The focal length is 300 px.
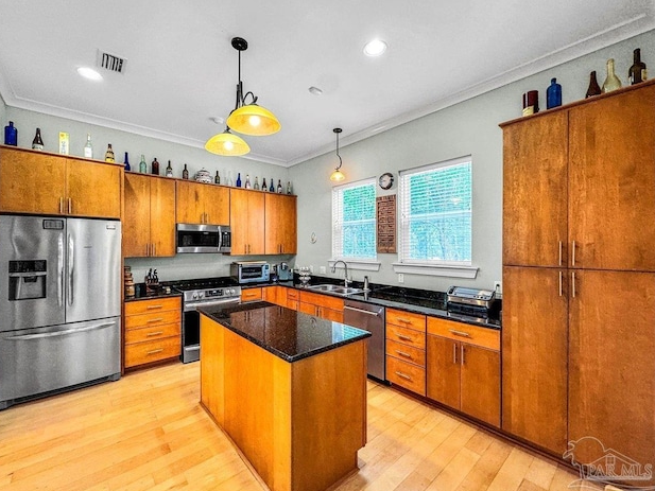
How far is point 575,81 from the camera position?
241cm

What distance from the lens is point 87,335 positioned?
10.2 ft

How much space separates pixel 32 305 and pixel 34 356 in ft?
1.60

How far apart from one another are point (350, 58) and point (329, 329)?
2.18 metres

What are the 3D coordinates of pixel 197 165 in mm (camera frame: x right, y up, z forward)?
(-1990, 1222, 4581)

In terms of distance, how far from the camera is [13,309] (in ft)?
8.94

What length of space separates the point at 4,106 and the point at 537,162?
505 centimetres

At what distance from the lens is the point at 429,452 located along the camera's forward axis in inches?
85.9

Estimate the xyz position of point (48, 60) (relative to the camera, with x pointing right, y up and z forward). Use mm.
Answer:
(-2369, 1566, 2514)

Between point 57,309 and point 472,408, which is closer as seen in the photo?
point 472,408

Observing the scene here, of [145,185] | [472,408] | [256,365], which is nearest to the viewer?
[256,365]

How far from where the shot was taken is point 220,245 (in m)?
4.47

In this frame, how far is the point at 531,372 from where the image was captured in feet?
7.08

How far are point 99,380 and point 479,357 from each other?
12.6ft

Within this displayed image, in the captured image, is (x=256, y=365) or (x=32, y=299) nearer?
(x=256, y=365)

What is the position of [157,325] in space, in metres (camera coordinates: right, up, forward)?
(-2.07, -0.97, 3.65)

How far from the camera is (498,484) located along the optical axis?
1896mm

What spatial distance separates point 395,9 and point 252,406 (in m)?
2.74

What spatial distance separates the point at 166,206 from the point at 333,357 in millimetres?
3335

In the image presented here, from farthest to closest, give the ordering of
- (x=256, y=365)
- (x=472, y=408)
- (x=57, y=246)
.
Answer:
(x=57, y=246)
(x=472, y=408)
(x=256, y=365)

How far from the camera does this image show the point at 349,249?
14.8 feet

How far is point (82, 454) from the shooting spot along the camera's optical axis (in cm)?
214

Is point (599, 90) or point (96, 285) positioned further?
point (96, 285)
